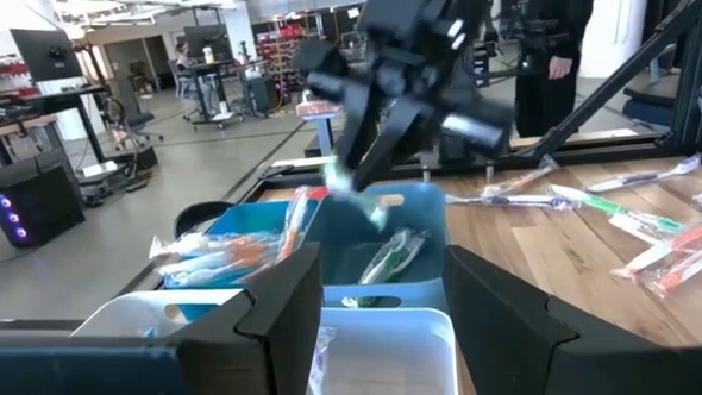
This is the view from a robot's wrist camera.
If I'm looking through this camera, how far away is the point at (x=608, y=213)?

48.2 cm.

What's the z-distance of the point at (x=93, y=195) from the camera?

353.4 cm.

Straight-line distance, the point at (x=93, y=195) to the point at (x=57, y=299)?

169.3 cm.

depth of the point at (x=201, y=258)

38.9 cm.

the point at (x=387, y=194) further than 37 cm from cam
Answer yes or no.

Yes.

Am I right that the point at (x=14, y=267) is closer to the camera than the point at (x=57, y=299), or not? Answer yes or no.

No.

